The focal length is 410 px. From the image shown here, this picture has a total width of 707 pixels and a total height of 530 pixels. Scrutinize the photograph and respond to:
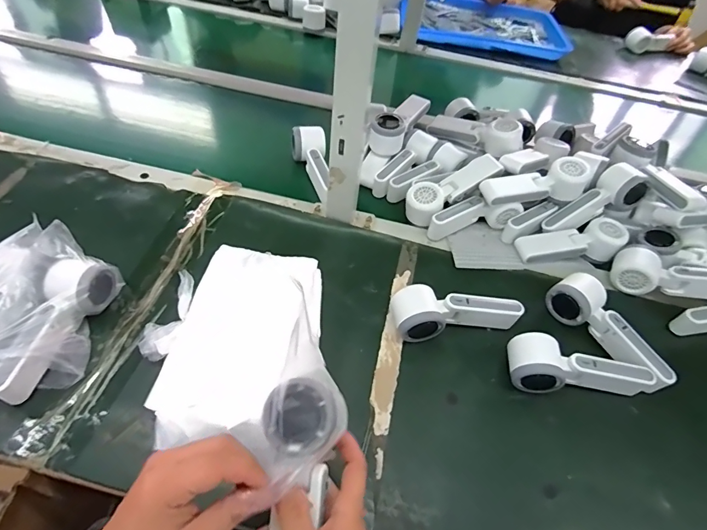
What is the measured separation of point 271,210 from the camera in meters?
0.617

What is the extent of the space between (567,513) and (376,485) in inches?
7.74

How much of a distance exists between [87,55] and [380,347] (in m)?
0.962

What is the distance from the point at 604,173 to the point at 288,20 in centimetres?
89.7

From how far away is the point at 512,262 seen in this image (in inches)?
24.35

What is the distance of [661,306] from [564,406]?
0.267m

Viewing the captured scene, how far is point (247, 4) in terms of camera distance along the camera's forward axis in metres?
1.133

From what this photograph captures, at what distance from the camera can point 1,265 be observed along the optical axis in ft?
1.468

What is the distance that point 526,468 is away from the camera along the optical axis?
1.437ft

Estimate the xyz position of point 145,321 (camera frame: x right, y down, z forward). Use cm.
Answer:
(-25.3, 6.9, 49.7)

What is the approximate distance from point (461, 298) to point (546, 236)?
0.710 ft

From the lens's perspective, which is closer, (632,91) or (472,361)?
(472,361)

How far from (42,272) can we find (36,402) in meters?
0.145

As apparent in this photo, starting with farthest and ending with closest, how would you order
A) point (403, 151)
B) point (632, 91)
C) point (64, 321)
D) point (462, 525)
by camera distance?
point (632, 91) → point (403, 151) → point (64, 321) → point (462, 525)

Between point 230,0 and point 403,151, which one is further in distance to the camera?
point 230,0

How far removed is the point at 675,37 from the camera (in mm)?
1230

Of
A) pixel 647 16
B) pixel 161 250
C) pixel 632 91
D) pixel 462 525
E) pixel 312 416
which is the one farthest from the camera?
pixel 647 16

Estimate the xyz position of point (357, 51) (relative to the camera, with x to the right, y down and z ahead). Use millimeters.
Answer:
(4, -228, 435)

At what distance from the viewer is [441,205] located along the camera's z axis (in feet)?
2.053

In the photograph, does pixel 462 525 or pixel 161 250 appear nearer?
pixel 462 525

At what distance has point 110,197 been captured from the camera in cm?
61.8

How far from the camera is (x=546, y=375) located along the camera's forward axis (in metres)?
0.459

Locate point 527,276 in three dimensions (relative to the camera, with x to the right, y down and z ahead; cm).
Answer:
(25.9, 1.6, 60.4)
